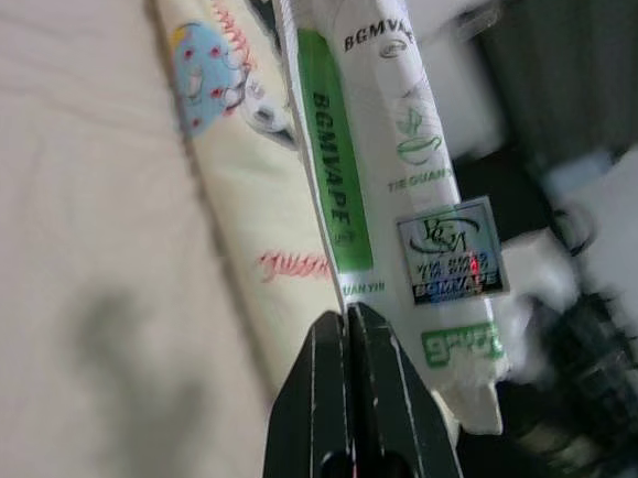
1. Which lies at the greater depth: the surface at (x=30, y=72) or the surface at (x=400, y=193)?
the surface at (x=30, y=72)
